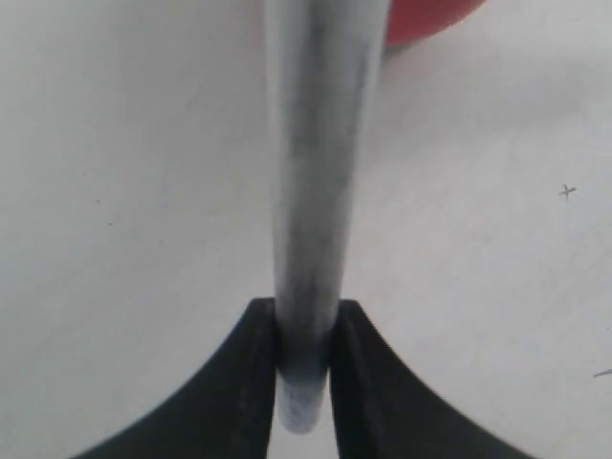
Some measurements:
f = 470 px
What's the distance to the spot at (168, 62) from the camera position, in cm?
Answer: about 28.9 centimeters
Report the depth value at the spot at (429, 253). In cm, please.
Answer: about 28.1 centimeters
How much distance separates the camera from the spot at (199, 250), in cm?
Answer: about 29.4 centimeters
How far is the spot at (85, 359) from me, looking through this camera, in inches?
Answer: about 12.0 inches
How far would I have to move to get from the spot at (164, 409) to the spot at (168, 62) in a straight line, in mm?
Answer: about 257 millimeters
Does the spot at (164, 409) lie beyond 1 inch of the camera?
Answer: yep
